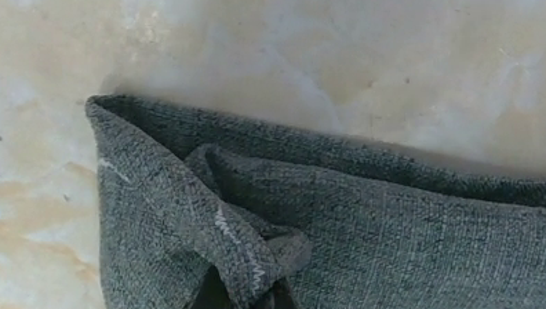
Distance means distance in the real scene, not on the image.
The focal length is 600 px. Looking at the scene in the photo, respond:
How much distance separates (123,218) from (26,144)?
1.30 inches

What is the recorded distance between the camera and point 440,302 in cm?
17.1

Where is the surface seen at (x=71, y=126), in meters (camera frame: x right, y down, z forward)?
(-0.053, -0.007, 0.155)

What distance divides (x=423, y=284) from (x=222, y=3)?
9.4cm

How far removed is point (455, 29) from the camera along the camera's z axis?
148 mm

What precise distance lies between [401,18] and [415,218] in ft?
0.17

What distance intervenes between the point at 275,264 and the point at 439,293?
0.208ft

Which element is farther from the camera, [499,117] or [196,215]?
[499,117]

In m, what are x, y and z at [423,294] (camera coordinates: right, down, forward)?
(0.043, 0.040, 0.169)

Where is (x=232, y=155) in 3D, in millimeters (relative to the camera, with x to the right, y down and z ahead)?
(-11, 0, 156)

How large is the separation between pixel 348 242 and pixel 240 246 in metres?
0.05

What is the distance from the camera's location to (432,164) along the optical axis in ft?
0.53

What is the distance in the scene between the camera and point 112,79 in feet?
0.49

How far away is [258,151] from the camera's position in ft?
0.52

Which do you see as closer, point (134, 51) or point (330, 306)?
point (134, 51)

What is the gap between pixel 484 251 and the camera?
0.16 metres

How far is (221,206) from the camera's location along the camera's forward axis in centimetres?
13.4

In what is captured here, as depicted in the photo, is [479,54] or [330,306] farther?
[330,306]

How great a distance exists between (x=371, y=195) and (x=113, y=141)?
6.8 centimetres

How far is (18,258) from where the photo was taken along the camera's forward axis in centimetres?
17.0

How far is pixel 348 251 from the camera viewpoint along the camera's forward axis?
16.3 cm
